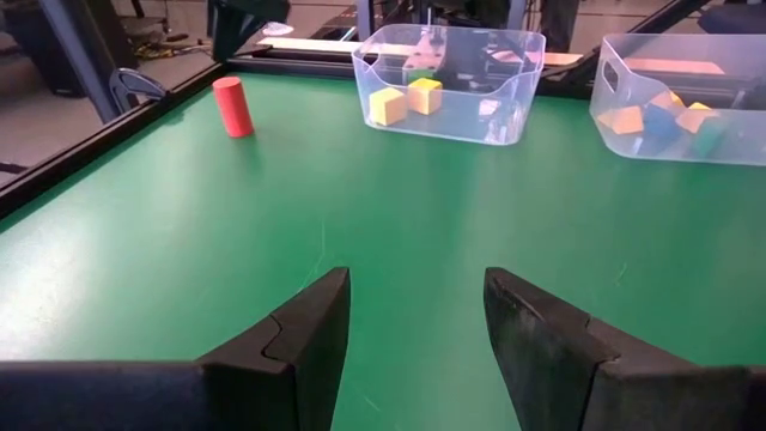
<question>Which border of the frame, right or left, lies furthest from the smooth orange cylinder near column 228, row 85?</question>
<answer>right</answer>
<question>Asked which side of the smooth orange cylinder near column 228, row 85 the yellow cube near column 424, row 90 is on, which answer would be a lie, right or left?</question>
<answer>left</answer>
